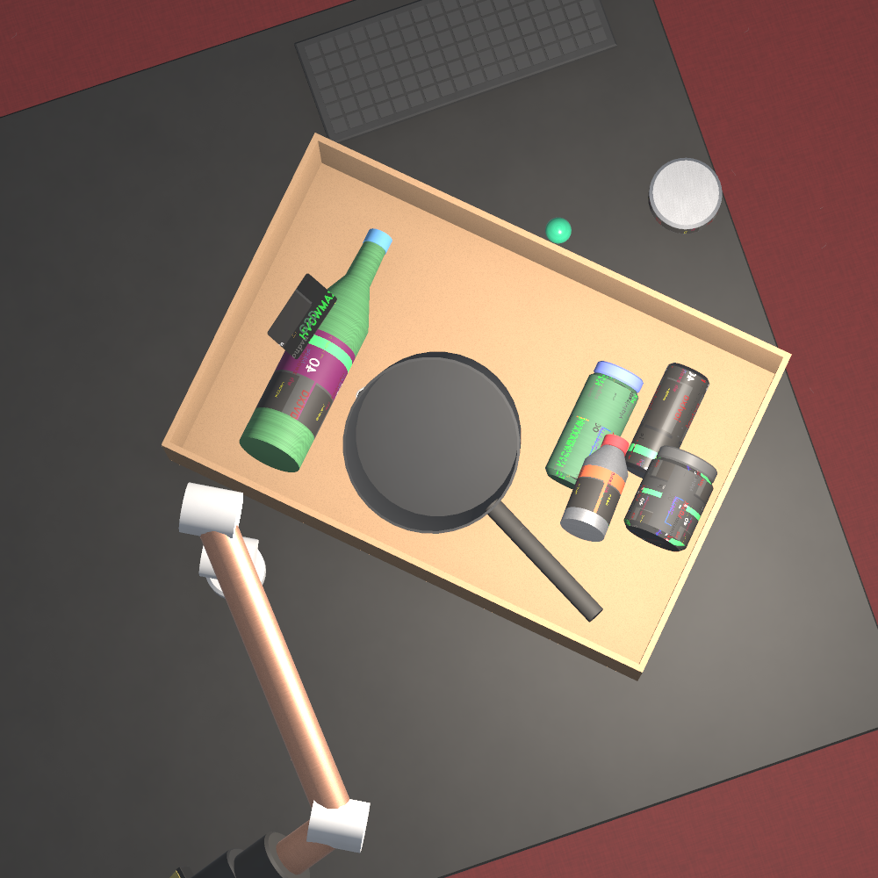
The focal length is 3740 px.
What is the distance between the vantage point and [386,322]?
14.332 ft

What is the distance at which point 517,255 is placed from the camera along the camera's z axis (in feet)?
14.37

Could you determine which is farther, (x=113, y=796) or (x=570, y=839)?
(x=570, y=839)

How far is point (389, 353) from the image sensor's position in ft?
14.31

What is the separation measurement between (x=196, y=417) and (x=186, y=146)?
12.78 inches

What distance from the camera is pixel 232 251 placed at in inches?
172.64

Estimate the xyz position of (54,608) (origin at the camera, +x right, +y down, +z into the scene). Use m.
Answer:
(-0.444, 0.195, 4.325)

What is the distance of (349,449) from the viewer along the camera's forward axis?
4.25 m

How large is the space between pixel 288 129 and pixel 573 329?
41.2 centimetres

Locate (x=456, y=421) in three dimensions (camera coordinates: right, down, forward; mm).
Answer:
(21, -21, 4313)

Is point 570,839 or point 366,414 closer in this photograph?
point 366,414

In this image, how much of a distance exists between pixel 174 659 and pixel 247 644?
460 mm

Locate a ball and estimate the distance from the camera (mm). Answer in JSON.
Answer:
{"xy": [557, 230], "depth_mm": 4355}

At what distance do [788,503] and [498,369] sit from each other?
1.219 ft

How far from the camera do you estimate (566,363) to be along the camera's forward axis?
171.65 inches

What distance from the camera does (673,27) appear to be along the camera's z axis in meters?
5.25

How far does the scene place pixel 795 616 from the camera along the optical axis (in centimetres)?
431.8
